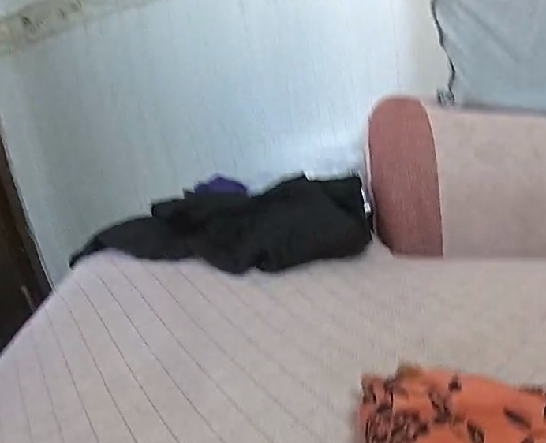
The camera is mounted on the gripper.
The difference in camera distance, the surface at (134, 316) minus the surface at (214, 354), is 4 in.
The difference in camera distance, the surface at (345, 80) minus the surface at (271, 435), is 23 in.
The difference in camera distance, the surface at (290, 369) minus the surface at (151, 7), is -20 in.
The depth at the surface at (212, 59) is 41 in.
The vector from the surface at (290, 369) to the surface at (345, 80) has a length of 28 in.
